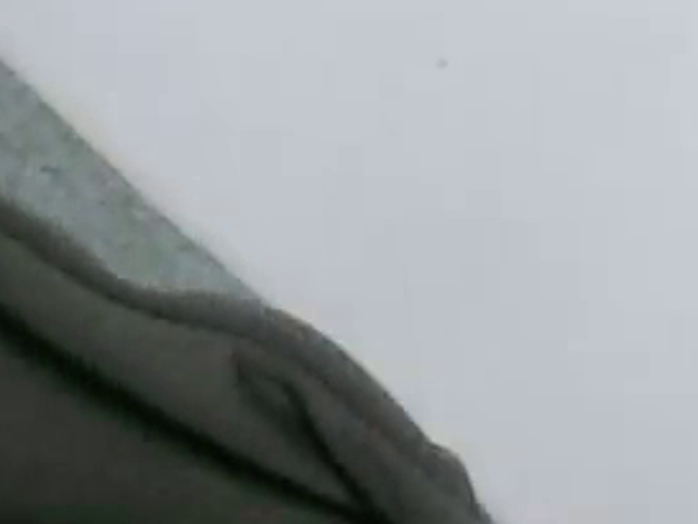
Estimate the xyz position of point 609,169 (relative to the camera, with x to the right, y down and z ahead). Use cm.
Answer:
(10.4, -3.8, 45.8)

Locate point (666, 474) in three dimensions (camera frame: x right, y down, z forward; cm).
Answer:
(14.1, 9.5, 49.9)

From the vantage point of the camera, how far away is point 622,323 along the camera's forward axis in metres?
0.481

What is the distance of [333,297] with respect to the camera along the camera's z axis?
0.521m

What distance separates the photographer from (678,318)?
0.469 meters

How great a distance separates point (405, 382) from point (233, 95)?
0.146 m

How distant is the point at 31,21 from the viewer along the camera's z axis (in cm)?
50.1

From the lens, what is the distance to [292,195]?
1.668 feet

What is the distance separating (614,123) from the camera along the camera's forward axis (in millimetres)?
449

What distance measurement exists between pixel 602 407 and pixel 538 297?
58mm

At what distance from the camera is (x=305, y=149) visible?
50.1 cm

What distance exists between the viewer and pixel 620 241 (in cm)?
46.7

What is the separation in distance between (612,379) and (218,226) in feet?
0.599

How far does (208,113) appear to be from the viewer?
50.2 centimetres

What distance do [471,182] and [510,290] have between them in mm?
50

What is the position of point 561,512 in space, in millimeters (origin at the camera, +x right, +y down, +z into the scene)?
(98, 117, 527)
